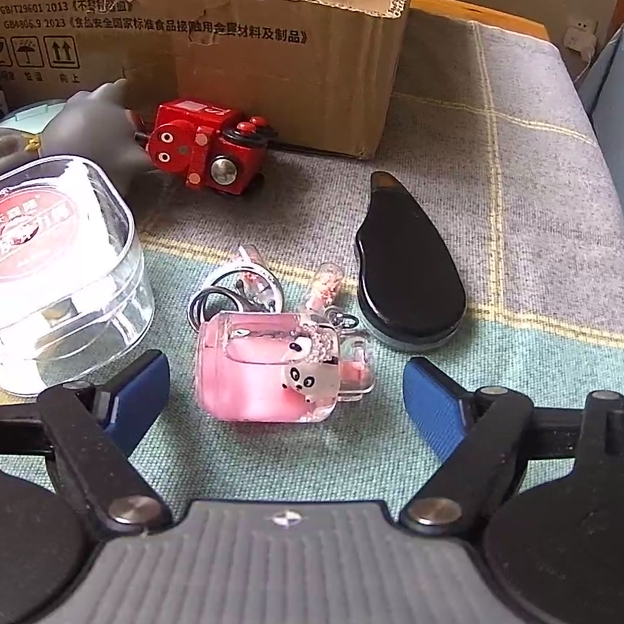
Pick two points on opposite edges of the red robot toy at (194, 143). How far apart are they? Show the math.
Real size: about 4.7 cm
Edge pixels: (150, 133), (263, 161)
Size in the image = sqrt((263 - 150)^2 + (161 - 133)^2) = 116 px
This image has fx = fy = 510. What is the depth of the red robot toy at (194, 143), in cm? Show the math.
Depth = focal length * real size / size in the image = 510 * 4.7 / 116 = 20.7 cm
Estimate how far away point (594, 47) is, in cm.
112.0
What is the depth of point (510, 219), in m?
0.225
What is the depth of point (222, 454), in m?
0.146
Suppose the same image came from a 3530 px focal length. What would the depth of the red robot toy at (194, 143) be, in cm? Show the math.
Depth = focal length * real size / size in the image = 3530 * 4.7 / 116 = 143.0 cm
